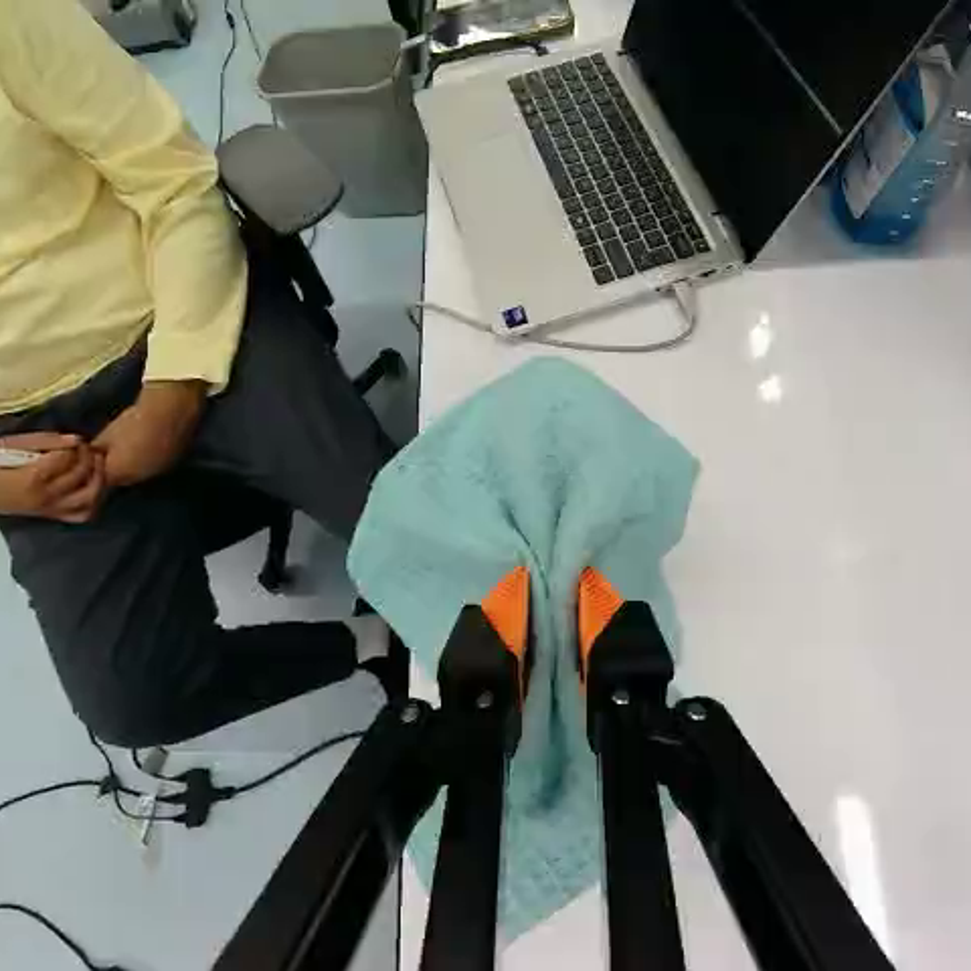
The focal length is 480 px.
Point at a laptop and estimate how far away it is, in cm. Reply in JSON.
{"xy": [618, 170], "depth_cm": 43.8}
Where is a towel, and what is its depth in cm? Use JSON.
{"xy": [545, 476], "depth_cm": 18.4}
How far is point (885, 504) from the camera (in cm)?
34.7
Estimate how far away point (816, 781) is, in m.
0.294
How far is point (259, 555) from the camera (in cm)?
117.2
